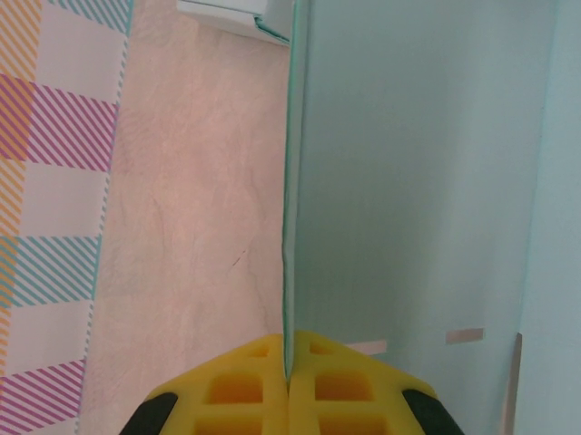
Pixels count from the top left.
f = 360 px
Question: How far is the spot at [132, 298] from me, looking through this camera?
Answer: about 37.6 cm

Question: The spot at [430, 294] — depth?
Answer: about 18.5 cm

Question: which is nearer, the spot at [262, 355] or the spot at [84, 299]
Answer: the spot at [262, 355]

Question: Distance of the spot at [186, 95] from camera < 50 cm? Yes or no?
Answer: yes

Question: What depth does the camera see the spot at [494, 161] at?
Answer: about 18.0 cm

Question: Depth to the spot at [465, 342], please.
Answer: about 18.4 cm

